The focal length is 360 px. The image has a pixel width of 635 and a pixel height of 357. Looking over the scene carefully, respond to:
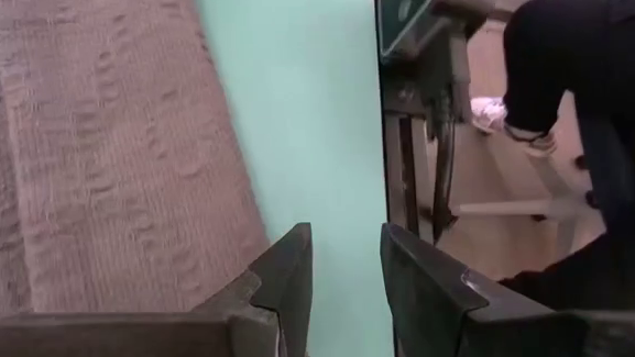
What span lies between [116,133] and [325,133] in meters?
0.082

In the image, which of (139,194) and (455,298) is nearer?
(455,298)

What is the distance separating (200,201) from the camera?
13.1cm

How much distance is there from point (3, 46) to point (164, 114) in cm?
6.2

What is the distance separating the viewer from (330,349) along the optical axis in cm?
12.5

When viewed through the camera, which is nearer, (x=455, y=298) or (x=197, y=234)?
(x=455, y=298)

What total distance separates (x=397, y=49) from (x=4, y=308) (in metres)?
0.171

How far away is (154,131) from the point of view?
0.135m

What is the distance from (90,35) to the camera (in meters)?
0.141

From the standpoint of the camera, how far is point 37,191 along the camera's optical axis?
117 mm

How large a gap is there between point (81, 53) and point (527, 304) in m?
0.165

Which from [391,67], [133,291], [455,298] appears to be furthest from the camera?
[391,67]

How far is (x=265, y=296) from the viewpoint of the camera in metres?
0.063

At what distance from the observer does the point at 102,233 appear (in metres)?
0.118

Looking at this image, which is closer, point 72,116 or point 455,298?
point 455,298

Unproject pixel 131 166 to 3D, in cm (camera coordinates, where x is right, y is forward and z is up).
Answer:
(-6.8, 12.8, 0.4)

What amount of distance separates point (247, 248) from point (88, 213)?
55mm

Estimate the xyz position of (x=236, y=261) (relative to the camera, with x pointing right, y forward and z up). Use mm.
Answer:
(-29, 128, -30)

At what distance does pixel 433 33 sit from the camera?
0.473 feet

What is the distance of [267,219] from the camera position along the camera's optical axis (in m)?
0.138

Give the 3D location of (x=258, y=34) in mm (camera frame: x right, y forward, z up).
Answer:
(-28, 167, 68)

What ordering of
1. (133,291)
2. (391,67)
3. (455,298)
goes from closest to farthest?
(455,298) < (133,291) < (391,67)

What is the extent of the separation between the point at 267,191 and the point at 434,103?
76 mm
